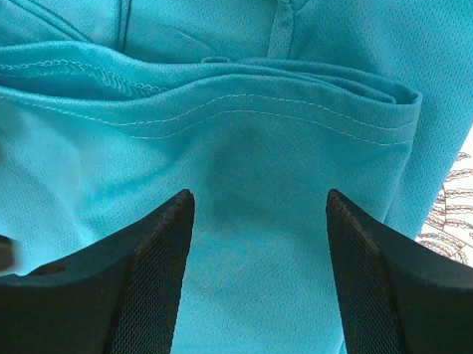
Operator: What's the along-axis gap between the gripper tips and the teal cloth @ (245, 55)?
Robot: ~4.6 cm
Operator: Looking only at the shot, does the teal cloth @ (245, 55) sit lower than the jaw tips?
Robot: no
